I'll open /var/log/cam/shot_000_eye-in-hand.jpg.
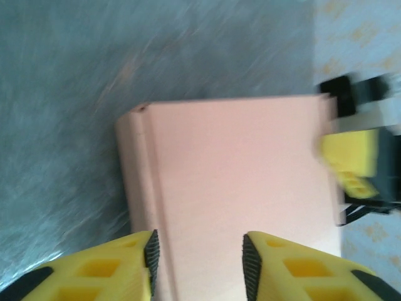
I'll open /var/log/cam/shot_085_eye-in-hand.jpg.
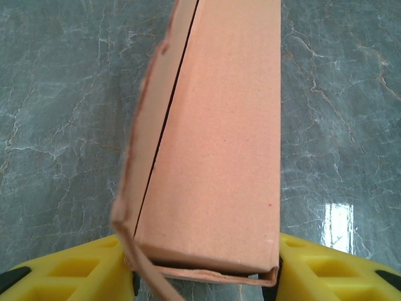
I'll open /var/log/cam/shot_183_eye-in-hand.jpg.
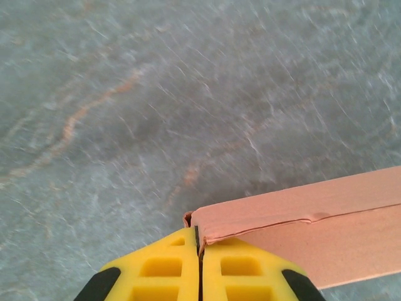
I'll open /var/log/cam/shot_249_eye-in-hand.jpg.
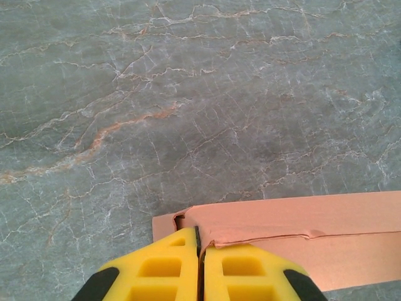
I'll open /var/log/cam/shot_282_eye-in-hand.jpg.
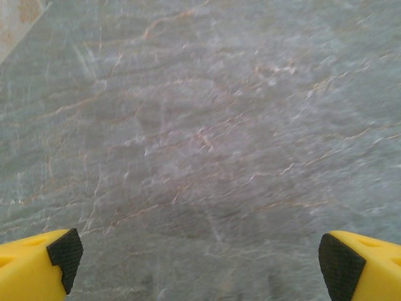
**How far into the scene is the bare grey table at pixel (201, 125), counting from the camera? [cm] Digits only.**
19.6

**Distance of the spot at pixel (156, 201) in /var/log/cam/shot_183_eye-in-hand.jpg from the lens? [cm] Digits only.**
20.8

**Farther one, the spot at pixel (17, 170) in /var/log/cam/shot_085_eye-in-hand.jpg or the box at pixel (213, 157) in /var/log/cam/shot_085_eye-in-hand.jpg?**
spot at pixel (17, 170) in /var/log/cam/shot_085_eye-in-hand.jpg

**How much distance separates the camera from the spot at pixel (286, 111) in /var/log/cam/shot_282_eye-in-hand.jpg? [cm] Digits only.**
19.8

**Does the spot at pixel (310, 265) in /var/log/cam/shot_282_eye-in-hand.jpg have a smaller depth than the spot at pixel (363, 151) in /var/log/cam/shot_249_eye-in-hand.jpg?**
yes

